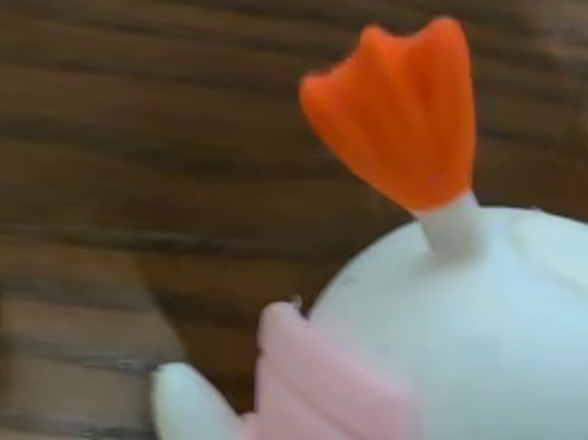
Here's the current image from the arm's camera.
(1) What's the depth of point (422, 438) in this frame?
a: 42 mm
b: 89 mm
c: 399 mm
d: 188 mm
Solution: b
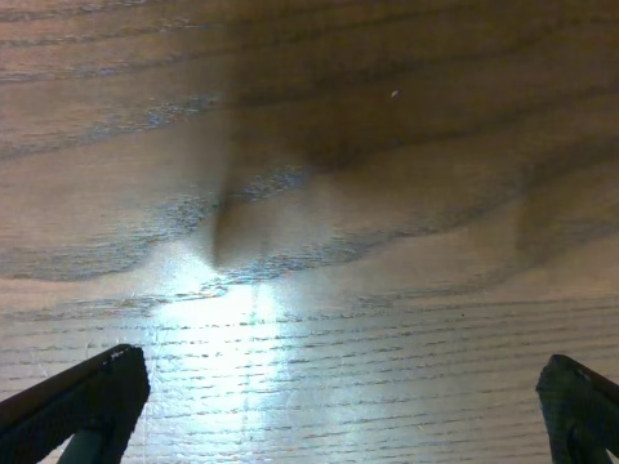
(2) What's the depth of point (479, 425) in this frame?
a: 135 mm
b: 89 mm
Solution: a
